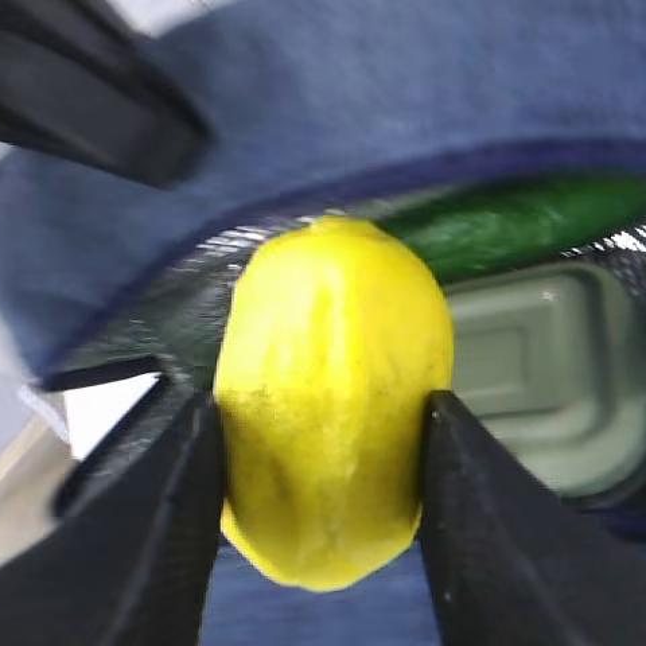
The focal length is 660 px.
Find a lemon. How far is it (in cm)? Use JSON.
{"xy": [339, 343], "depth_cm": 10.3}
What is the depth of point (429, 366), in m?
0.11
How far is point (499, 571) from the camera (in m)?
0.07
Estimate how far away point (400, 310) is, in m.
0.11
